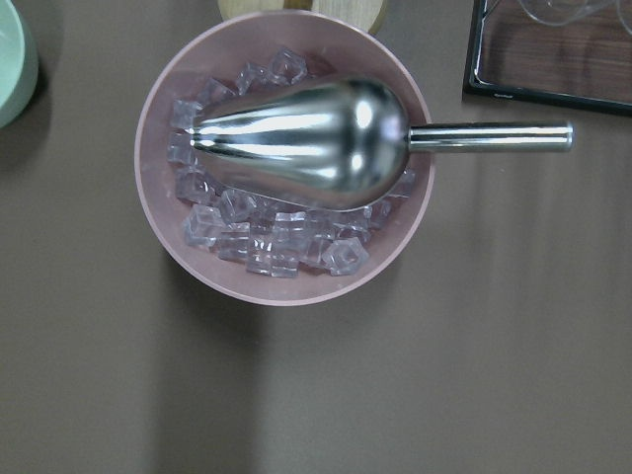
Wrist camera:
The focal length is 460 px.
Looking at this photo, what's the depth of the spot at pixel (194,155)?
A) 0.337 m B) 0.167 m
A) 0.337 m
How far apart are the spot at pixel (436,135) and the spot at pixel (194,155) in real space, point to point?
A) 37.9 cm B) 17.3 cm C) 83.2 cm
B) 17.3 cm
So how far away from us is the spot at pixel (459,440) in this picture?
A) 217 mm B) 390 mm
B) 390 mm
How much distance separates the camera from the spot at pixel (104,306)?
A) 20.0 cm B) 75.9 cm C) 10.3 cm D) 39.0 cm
D) 39.0 cm
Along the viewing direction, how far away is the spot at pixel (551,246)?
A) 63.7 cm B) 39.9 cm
B) 39.9 cm
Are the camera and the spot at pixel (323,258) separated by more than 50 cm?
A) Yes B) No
B) No
